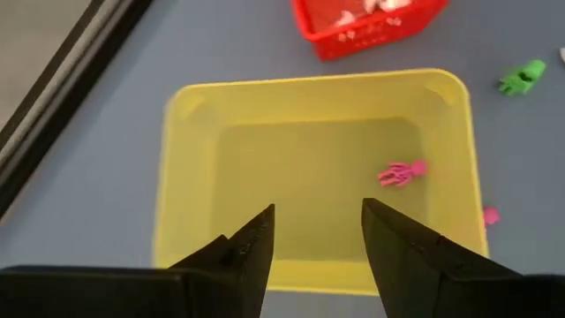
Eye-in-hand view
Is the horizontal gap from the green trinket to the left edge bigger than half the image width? yes
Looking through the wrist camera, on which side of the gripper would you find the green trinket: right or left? right
